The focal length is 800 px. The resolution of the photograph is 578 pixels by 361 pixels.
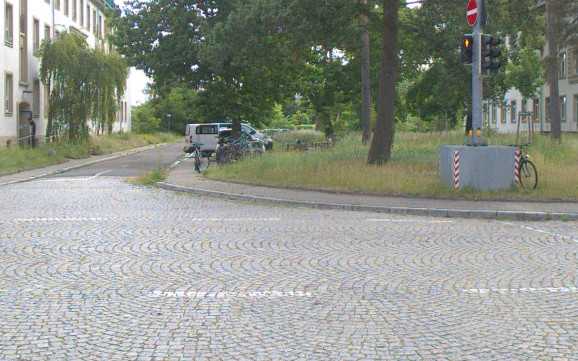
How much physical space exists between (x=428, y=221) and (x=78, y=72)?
3645 cm

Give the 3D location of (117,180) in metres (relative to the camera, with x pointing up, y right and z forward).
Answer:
(-0.02, -5.29, 24.55)

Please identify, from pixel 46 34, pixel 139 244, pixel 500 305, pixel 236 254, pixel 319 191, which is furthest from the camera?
pixel 46 34

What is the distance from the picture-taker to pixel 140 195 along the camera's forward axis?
62.7ft

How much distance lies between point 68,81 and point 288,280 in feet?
143

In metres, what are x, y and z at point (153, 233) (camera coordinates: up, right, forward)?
(-0.73, -1.98, 11.62)

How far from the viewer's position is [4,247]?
1027 cm

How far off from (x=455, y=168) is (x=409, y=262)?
8.64 metres

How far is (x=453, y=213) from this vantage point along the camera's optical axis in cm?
1542

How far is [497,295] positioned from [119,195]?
42.9 feet

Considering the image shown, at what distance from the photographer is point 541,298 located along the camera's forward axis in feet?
24.0

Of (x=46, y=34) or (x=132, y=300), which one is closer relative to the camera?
(x=132, y=300)

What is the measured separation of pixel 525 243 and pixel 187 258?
4.49 metres

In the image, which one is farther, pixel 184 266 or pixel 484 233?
pixel 484 233

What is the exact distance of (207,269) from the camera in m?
8.81

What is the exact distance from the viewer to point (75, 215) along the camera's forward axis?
14.3 m

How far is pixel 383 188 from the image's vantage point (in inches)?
717

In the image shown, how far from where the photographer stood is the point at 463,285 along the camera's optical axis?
314 inches

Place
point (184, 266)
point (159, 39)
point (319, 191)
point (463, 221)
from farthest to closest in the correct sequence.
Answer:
1. point (159, 39)
2. point (319, 191)
3. point (463, 221)
4. point (184, 266)

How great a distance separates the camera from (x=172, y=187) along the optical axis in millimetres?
21534

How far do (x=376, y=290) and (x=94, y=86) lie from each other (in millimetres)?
40874

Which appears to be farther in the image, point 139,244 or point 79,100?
point 79,100

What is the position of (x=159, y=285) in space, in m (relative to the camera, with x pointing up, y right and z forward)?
(-0.98, -1.27, 7.88)
